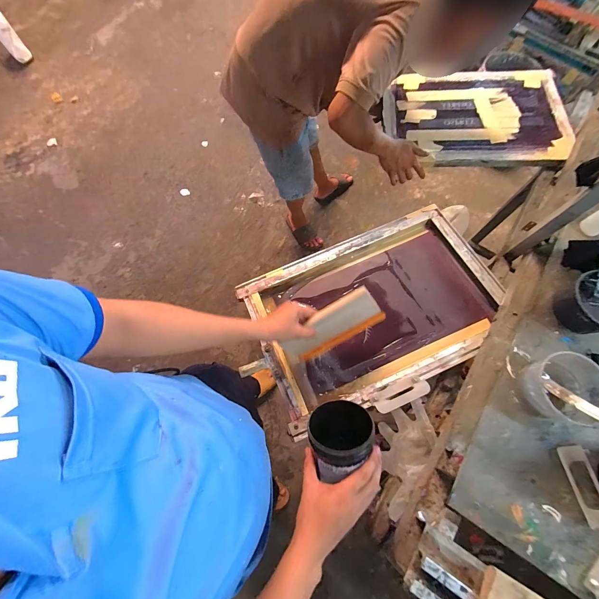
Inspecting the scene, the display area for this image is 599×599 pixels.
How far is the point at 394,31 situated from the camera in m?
0.614

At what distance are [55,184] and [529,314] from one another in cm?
219.6

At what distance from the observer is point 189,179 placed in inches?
68.19

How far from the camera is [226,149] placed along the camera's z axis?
178.7 cm

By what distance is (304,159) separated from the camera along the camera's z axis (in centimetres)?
111.3

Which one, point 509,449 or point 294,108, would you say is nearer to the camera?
point 509,449

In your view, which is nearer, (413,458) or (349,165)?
(413,458)

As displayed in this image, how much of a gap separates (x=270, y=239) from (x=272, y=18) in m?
1.011

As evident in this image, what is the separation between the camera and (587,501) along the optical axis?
0.475 m

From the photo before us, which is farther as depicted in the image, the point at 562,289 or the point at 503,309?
the point at 503,309

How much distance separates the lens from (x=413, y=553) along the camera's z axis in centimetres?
46.0

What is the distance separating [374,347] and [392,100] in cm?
77.6

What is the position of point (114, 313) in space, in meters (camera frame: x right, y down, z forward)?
(-0.253, 0.020, 0.408)

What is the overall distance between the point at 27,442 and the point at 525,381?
0.662 metres

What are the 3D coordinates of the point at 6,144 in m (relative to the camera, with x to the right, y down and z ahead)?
(-1.639, -0.868, 1.668)

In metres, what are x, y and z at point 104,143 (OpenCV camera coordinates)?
(-1.141, -0.916, 1.746)

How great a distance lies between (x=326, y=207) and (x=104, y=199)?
4.055 ft

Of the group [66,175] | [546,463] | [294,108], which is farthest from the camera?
[66,175]

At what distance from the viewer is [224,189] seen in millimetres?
1721

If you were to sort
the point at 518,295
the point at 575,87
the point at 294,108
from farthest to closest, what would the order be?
the point at 575,87, the point at 294,108, the point at 518,295

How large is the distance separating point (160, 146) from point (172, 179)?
24.4 centimetres

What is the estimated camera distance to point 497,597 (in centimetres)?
40.3

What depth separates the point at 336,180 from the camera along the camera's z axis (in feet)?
5.361
